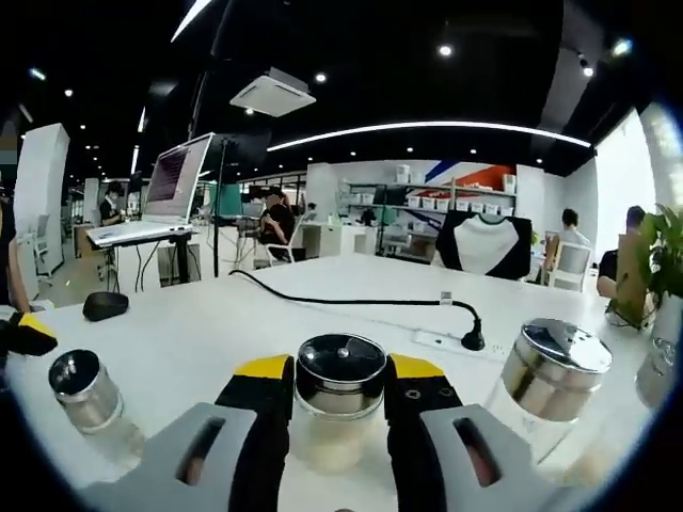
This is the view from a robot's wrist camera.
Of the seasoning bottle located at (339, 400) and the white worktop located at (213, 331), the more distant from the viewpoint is the white worktop.
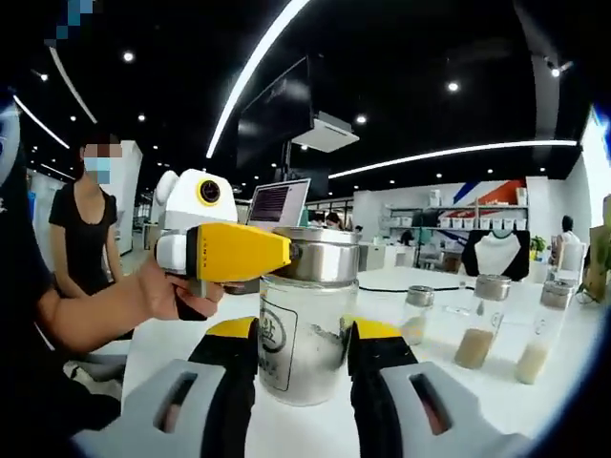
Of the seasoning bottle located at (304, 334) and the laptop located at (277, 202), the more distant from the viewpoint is the laptop.
